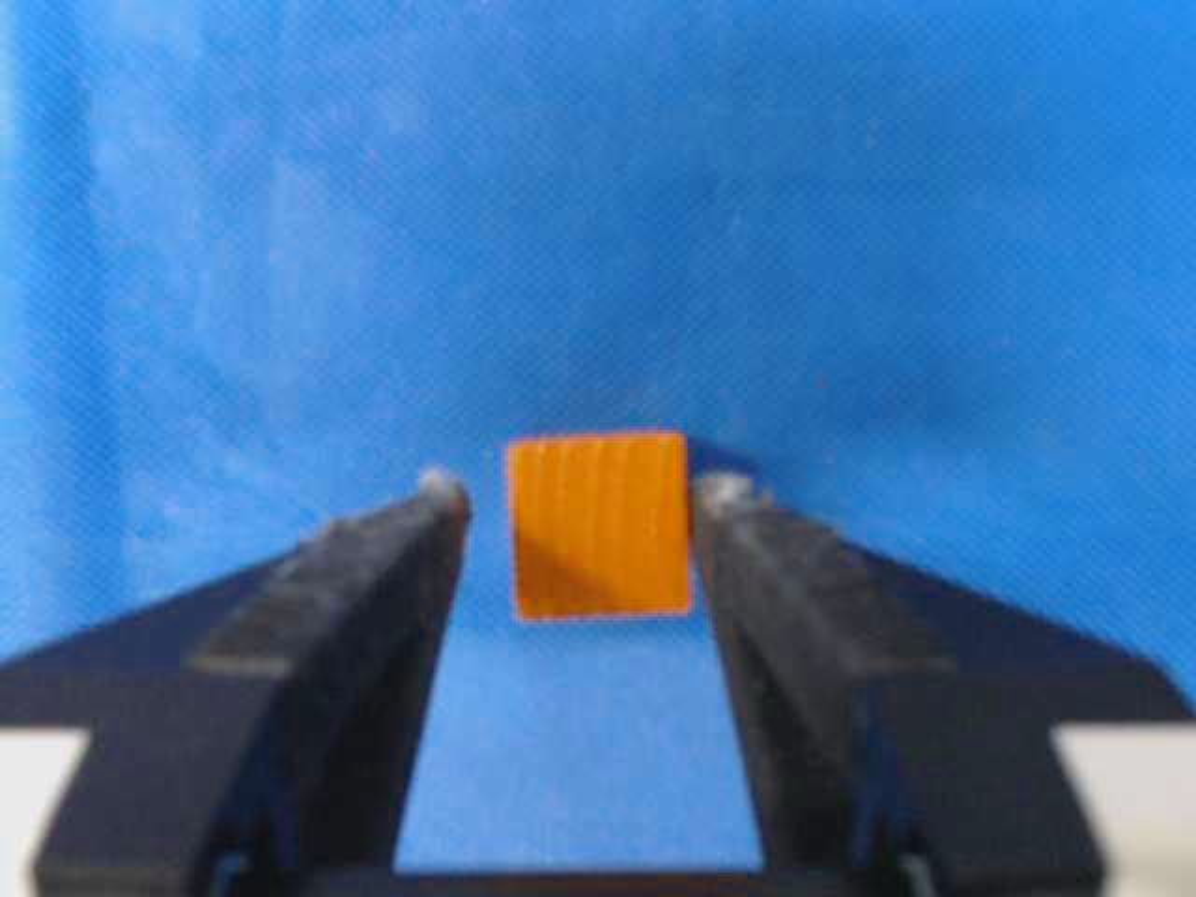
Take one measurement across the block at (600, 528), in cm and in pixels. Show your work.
Actual span: about 2.5 cm
Endpoints: (596, 436), (604, 615)
Span in the image = sqrt((604 - 596)^2 + (615 - 436)^2) = 179 px
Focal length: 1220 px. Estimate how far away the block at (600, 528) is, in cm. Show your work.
Depth = focal length * actual span / span in the image = 1220 * 2.5 / 179 = 17.0 cm
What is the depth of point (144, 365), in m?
0.189
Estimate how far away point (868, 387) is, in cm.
18.9
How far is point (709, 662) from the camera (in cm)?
19.4
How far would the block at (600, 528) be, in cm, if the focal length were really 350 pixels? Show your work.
Depth = focal length * actual span / span in the image = 350 * 2.5 / 179 = 4.9 cm
